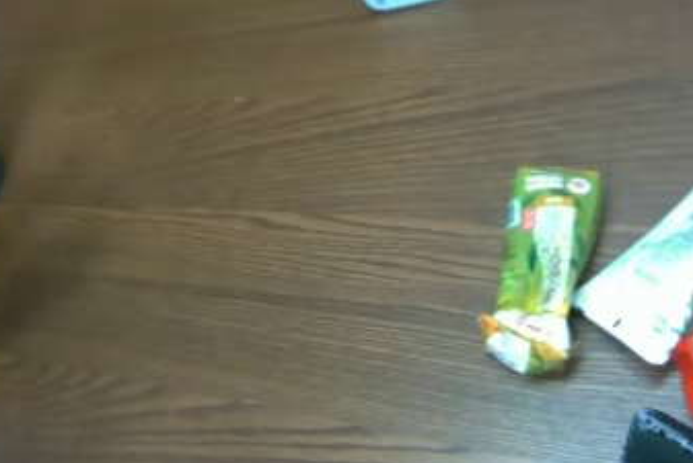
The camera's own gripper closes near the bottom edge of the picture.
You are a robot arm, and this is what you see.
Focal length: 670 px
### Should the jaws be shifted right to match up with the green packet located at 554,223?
Yes

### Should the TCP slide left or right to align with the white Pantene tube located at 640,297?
Right

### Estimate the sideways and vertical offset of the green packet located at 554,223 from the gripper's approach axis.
6.5 inches right, 4.7 inches down

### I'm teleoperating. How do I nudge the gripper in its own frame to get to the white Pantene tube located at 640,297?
8.2 inches right, 5.8 inches down, 10.6 inches forward

